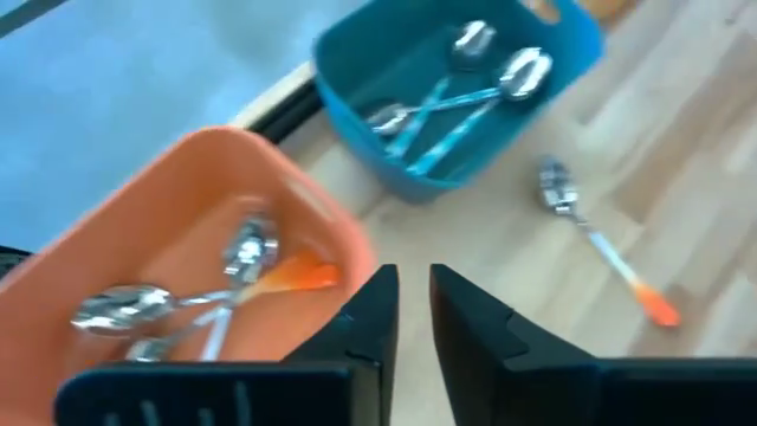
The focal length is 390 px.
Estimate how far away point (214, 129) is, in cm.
22.8
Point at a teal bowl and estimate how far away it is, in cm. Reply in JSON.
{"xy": [380, 53], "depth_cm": 33.0}
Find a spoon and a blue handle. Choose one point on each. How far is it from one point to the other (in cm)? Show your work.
Spoon: at (556, 182), depth ≈ 31.6 cm
Blue handle: at (440, 149), depth ≈ 32.3 cm
Offset across the image ≈ 9.9 cm
Depth offset = 32.3 - 31.6 = 0.7 cm
Total distance = sqrt(offset across the image^2 + depth offset^2) = sqrt(9.9^2 + 0.7^2) = 9.9 cm
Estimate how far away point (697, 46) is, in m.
0.403
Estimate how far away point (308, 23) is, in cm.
131.1
